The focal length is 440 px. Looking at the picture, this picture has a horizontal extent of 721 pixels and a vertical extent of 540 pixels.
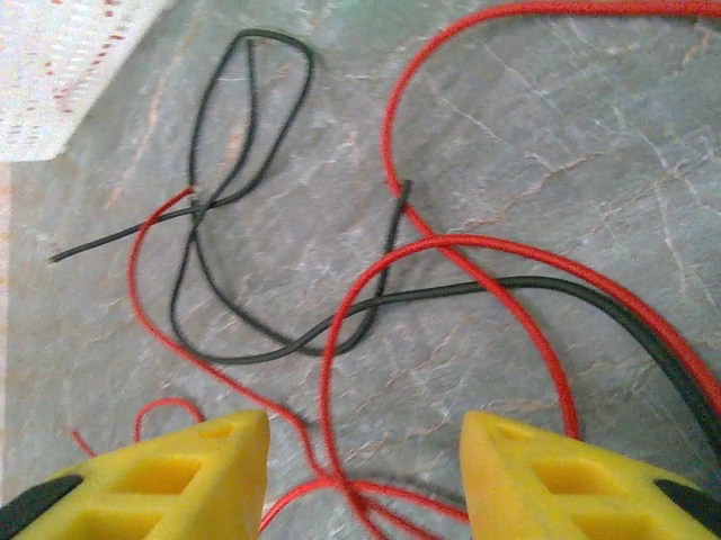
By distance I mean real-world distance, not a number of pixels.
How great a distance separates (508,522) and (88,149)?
44.1 cm

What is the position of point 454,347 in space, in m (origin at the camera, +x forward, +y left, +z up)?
(0.135, -0.027, -0.025)

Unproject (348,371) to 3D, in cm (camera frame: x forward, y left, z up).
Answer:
(16.4, 0.6, -3.9)

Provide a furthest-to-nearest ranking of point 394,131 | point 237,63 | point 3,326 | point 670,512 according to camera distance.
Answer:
point 3,326 → point 237,63 → point 394,131 → point 670,512

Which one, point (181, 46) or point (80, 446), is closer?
point (181, 46)

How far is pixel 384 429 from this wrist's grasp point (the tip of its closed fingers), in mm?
62

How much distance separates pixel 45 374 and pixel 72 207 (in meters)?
0.170

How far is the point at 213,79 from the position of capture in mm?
243

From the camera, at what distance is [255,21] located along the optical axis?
0.726ft

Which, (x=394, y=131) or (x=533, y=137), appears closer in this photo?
(x=533, y=137)

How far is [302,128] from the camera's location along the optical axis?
0.190m

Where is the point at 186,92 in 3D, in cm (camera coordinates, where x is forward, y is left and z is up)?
(26.6, 10.9, 10.6)

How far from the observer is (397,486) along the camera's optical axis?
0.146 metres

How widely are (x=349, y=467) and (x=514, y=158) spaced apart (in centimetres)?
12.0

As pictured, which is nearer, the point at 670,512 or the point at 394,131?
the point at 670,512

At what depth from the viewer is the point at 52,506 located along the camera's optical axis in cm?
5.7

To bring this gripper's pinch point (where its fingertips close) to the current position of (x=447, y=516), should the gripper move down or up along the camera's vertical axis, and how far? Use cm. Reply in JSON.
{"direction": "down", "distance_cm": 4.1}

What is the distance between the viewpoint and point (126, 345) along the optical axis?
30.2cm

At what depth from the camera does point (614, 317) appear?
104 millimetres

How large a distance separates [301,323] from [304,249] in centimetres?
3.1

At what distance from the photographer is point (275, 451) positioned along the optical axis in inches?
7.44

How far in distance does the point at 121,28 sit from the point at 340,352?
27.2 cm

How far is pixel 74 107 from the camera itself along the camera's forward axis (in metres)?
0.357

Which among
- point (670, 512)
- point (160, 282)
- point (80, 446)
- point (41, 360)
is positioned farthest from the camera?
point (41, 360)

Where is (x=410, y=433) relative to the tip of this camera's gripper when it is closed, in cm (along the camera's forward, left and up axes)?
(5.1, -1.5, -2.0)

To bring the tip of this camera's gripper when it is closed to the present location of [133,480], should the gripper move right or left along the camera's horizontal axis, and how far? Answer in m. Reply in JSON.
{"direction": "left", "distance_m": 0.036}

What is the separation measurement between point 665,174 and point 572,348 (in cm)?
4.7
